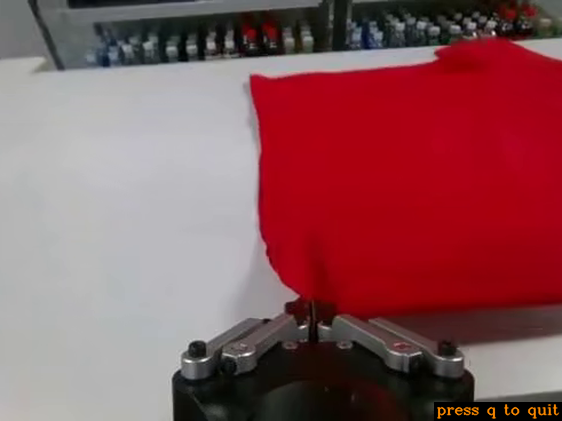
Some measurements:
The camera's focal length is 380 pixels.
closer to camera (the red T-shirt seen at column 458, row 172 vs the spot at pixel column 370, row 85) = red T-shirt seen at column 458, row 172
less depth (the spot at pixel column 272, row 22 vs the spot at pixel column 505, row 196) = spot at pixel column 505, row 196
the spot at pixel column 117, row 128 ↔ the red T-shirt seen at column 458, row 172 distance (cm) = 41
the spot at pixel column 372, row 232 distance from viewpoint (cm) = 33
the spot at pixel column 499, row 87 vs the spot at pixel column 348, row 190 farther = spot at pixel column 499, row 87
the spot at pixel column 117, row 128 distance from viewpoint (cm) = 49
